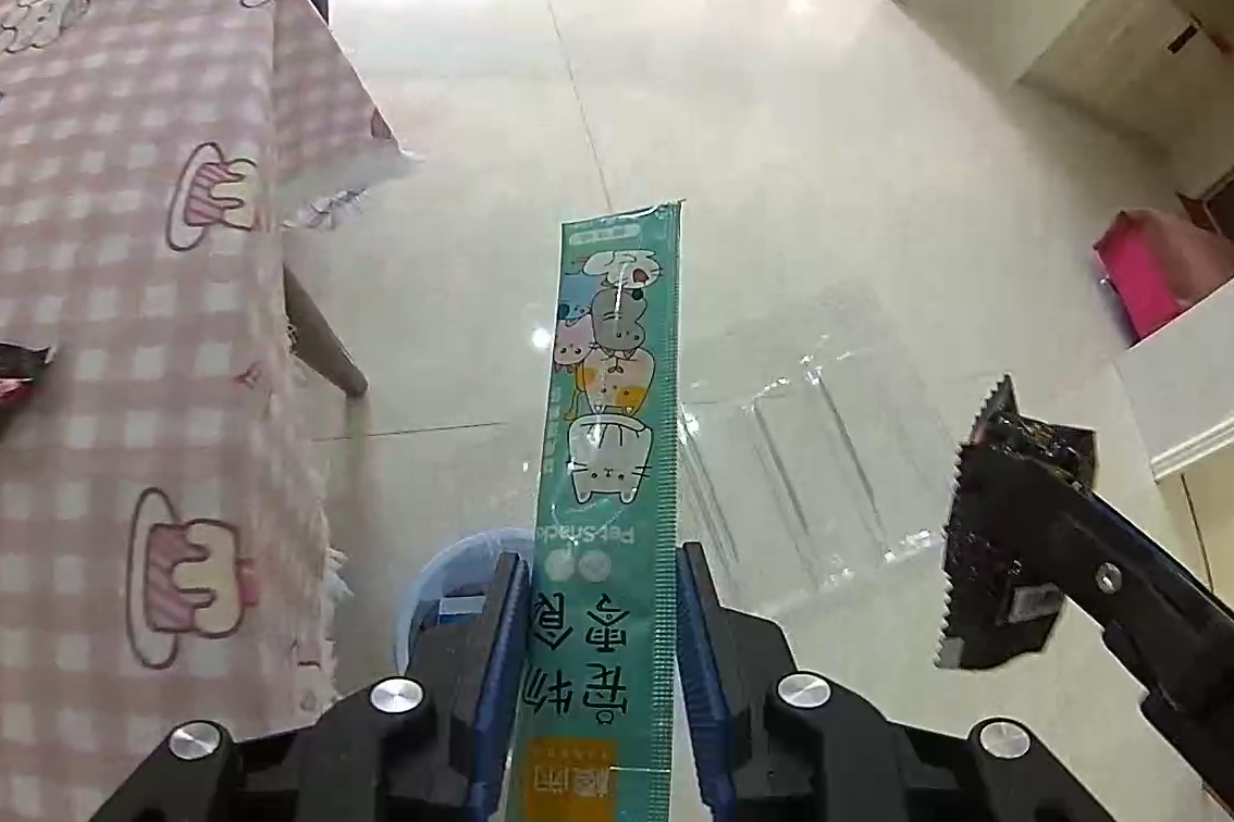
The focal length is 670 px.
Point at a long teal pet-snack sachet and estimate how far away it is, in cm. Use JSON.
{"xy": [585, 820], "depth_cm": 9.8}
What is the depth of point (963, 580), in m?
0.130
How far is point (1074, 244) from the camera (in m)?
1.792
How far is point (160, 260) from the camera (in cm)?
20.2
